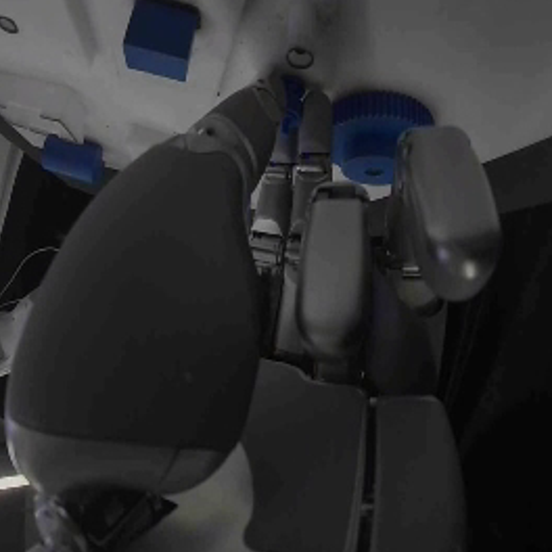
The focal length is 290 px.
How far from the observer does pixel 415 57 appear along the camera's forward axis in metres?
0.092

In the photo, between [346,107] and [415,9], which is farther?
[346,107]

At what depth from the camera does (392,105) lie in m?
0.113

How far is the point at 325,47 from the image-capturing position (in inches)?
3.75

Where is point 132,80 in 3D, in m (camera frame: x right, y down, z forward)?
(-0.074, -0.080, 0.121)

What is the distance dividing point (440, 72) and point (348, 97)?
4.3 cm

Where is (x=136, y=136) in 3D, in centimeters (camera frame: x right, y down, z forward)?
(-10.2, -8.1, 18.4)

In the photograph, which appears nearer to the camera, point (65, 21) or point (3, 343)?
point (65, 21)

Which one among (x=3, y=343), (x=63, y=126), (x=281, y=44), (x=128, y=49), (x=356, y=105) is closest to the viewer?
(x=128, y=49)

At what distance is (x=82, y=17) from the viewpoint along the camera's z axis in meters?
0.078

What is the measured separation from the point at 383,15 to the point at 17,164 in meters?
1.763

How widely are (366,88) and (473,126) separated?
6.4 centimetres

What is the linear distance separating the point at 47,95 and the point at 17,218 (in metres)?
1.462

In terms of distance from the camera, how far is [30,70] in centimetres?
11.2

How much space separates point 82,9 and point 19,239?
152.5 centimetres

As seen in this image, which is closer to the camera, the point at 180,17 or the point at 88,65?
the point at 180,17

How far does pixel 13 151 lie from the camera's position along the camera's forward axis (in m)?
1.031

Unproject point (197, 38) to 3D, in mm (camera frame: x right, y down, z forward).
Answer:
(-27, -68, 86)

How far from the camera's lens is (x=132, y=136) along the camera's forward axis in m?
0.184

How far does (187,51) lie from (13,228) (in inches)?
63.37

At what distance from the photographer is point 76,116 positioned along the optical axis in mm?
156

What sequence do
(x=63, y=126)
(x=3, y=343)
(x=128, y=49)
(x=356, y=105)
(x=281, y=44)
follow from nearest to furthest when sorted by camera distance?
1. (x=128, y=49)
2. (x=281, y=44)
3. (x=356, y=105)
4. (x=63, y=126)
5. (x=3, y=343)

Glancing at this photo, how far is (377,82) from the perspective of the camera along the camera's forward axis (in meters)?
0.110
